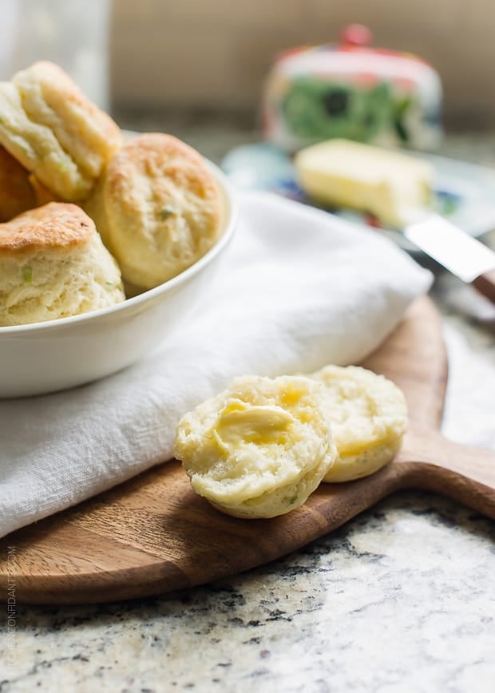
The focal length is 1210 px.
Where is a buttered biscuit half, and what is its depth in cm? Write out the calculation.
Pixel: (258, 446)
Endpoints: (188, 473), (326, 419)
Span in the image = sqrt((326 - 188)**2 + (473 - 419)**2) = 148 px
Physical span ~ 6.6 cm
Depth = focal length * physical span / span in the image = 1210 * 6.6 / 148 = 54.0 cm
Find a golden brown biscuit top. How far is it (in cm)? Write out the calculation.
Pixel: (157, 168)
Endpoints: (107, 168), (208, 171)
Span in the image = sqrt((208 - 107)**2 + (171 - 168)**2) = 101 px
Physical span ~ 5.1 cm
Depth = focal length * physical span / span in the image = 1210 * 5.1 / 101 = 61.1 cm
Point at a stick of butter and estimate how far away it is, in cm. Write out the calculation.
Pixel: (365, 180)
Endpoints: (295, 164), (430, 194)
Span in the image = sqrt((430 - 295)**2 + (194 - 164)**2) = 138 px
Physical span ~ 9.6 cm
Depth = focal length * physical span / span in the image = 1210 * 9.6 / 138 = 84.2 cm
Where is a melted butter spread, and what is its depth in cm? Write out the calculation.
Pixel: (252, 424)
Endpoints: (215, 425), (293, 422)
Span in the image = sqrt((293 - 215)**2 + (425 - 422)**2) = 78 px
Physical span ~ 3.5 cm
Depth = focal length * physical span / span in the image = 1210 * 3.5 / 78 = 54.3 cm
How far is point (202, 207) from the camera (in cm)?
60.5
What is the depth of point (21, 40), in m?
0.81
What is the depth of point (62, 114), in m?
0.59
